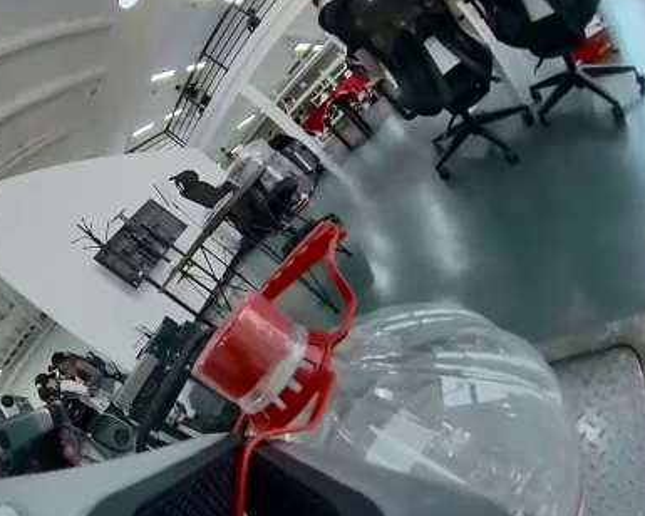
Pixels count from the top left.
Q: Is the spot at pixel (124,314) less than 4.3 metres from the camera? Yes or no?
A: yes
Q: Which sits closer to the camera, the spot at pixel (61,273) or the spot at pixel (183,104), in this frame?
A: the spot at pixel (61,273)
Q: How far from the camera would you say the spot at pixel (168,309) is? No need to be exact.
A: around 2.8 metres
